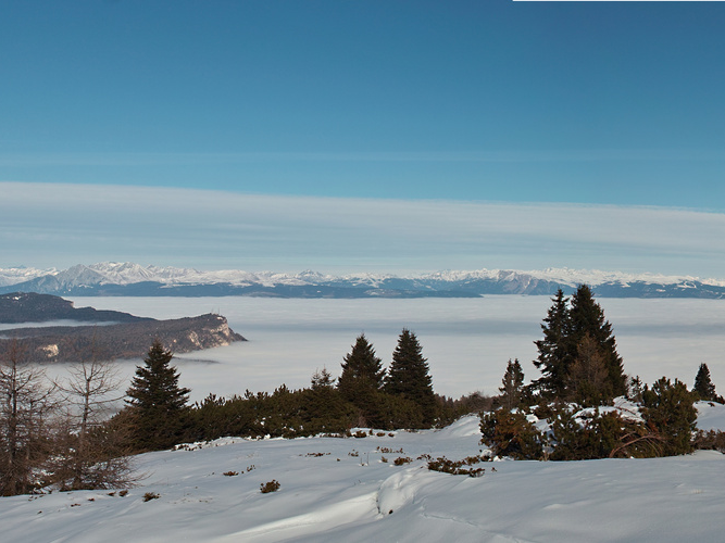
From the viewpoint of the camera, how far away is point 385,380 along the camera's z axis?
180 ft

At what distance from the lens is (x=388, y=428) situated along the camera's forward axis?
3335cm

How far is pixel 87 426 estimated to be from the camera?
20.4 meters

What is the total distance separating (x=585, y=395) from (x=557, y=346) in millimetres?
21794

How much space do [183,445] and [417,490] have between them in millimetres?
19409

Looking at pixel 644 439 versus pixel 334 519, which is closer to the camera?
pixel 334 519

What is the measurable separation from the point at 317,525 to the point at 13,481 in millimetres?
10412

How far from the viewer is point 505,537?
6302 millimetres

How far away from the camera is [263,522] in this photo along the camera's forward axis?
843cm

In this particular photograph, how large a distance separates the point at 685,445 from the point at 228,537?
7.55m

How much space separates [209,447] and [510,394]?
74.4 ft

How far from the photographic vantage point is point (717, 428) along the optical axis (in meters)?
16.2

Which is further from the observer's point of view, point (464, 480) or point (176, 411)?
point (176, 411)

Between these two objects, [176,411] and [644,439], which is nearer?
[644,439]

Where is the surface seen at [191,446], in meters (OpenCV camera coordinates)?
(-6.39, 6.58, 24.88)

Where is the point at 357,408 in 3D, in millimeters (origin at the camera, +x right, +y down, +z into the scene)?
(-331, 7217, 35275)

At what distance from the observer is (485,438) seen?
1280 cm

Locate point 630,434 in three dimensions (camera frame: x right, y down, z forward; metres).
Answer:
(4.48, 2.75, 11.56)

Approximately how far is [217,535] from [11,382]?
38.8 ft

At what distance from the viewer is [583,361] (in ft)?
128

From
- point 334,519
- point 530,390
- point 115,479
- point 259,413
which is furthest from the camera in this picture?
point 530,390

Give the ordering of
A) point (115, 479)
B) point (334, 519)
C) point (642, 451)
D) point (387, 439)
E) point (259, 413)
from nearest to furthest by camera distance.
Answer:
point (334, 519)
point (642, 451)
point (115, 479)
point (387, 439)
point (259, 413)

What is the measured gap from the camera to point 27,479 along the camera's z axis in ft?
50.0
